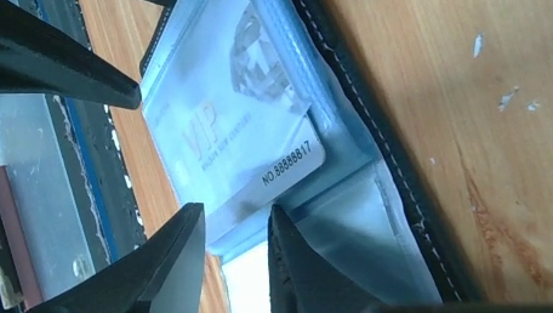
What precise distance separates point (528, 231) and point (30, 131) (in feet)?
1.456

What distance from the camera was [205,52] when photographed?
151mm

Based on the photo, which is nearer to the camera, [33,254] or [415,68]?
[415,68]

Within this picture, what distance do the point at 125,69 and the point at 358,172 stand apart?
0.507 feet

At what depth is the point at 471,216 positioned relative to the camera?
10.4 cm

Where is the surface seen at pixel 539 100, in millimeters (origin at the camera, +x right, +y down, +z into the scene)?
(43, -9, 88)

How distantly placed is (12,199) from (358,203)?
63.4 centimetres

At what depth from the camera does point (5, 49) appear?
0.131m

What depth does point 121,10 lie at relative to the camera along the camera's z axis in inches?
8.85

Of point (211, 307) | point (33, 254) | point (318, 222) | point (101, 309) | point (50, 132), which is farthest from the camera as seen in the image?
point (33, 254)

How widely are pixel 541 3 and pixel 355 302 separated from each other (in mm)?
55

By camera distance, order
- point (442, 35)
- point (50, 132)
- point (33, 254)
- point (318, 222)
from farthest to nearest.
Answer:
point (33, 254)
point (50, 132)
point (318, 222)
point (442, 35)

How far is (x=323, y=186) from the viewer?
5.01 inches

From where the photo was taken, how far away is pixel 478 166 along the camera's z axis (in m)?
0.100

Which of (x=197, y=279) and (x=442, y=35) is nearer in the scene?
(x=442, y=35)

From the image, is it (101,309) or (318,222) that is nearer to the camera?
(101,309)

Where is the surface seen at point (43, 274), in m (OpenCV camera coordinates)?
(-0.275, 0.139, 0.603)

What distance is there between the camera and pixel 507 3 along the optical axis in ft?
0.288

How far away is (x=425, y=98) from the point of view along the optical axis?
106 mm

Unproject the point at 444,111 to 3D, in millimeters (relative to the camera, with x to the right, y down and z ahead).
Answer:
(33, -9, 103)

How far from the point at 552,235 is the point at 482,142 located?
0.065 feet

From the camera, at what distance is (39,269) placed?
0.617m

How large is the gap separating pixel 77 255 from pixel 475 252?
0.365m
